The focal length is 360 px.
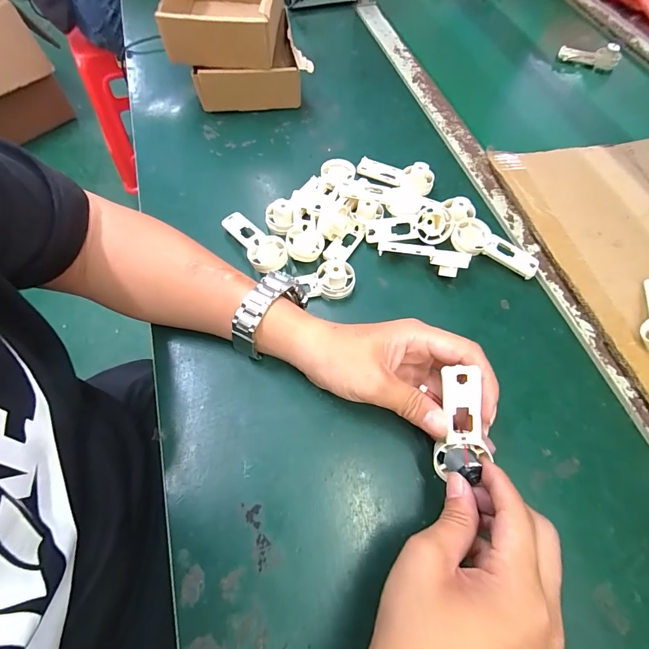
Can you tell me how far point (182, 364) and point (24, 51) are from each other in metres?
1.782

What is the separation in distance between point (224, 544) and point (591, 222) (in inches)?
19.47

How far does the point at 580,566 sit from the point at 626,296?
0.259 metres

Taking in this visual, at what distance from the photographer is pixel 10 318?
24.9 cm

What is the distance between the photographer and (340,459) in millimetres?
299

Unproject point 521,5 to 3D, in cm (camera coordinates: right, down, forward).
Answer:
(40.1, -64.8, 72.7)

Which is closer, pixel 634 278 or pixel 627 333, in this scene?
pixel 627 333

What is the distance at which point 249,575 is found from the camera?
261 mm

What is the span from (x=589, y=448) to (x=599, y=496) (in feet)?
0.122

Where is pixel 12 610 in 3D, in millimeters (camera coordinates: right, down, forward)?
(-178, 163, 204)

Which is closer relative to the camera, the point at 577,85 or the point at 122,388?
the point at 122,388

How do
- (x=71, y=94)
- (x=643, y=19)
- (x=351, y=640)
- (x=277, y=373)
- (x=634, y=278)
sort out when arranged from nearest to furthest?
(x=351, y=640) < (x=277, y=373) < (x=634, y=278) < (x=643, y=19) < (x=71, y=94)

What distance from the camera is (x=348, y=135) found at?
0.487 m

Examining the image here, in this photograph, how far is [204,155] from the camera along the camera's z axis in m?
0.466

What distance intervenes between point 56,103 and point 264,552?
6.456 feet

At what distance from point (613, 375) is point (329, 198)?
1.074 ft

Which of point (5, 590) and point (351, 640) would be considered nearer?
point (5, 590)

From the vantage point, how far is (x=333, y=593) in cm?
25.6

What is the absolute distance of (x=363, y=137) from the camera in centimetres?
48.2

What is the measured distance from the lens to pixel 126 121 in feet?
4.853

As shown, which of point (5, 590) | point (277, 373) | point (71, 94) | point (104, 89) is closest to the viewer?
point (5, 590)

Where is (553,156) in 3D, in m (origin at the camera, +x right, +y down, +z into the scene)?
(0.300, -0.221, 0.469)

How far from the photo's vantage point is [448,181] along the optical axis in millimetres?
450
